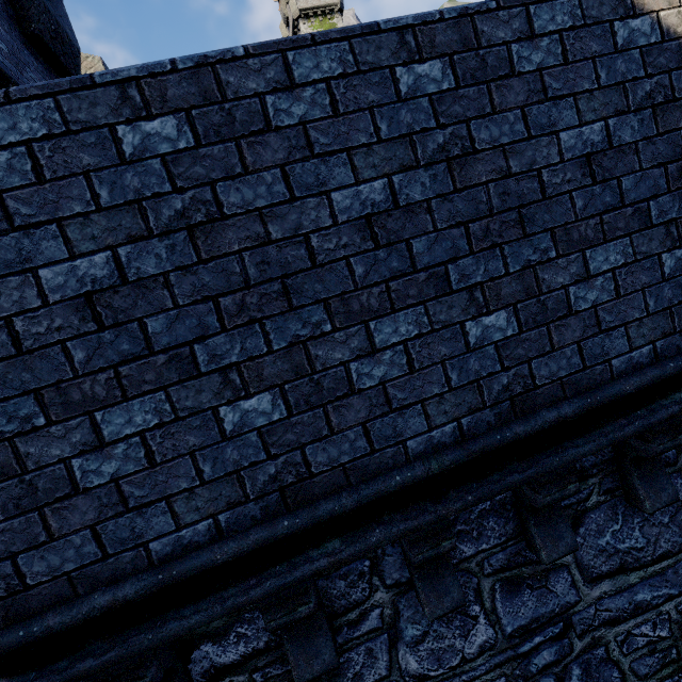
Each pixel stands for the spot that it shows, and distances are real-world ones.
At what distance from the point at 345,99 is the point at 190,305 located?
4.60ft

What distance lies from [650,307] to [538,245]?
0.95 meters

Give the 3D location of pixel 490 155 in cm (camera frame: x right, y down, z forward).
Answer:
(90, -111, 204)

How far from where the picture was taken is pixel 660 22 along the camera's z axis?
2203 mm

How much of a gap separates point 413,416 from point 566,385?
3.47 feet

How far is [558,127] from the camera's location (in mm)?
2113

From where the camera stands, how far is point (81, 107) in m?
1.65

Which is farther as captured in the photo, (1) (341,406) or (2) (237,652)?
(2) (237,652)

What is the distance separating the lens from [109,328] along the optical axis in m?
1.72

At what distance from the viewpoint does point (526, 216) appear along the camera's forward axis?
2.11m

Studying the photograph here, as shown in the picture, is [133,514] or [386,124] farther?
[386,124]

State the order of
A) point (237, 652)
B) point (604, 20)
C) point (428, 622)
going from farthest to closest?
point (428, 622) → point (237, 652) → point (604, 20)

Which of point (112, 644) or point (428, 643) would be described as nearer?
point (112, 644)

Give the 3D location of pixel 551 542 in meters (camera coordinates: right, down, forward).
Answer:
(1.63, 1.57, 2.64)

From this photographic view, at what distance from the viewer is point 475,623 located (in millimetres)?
2766

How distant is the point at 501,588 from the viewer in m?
2.79

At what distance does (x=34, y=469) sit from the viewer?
1.70 metres

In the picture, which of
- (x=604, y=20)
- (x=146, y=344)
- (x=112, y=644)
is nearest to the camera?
(x=146, y=344)

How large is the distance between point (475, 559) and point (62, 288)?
3346mm

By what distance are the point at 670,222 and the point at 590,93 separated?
1011 millimetres

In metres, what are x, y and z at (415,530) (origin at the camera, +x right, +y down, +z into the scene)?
(0.47, 1.20, 2.16)

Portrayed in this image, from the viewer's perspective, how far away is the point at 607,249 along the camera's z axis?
87.5 inches

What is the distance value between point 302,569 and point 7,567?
1.48 meters
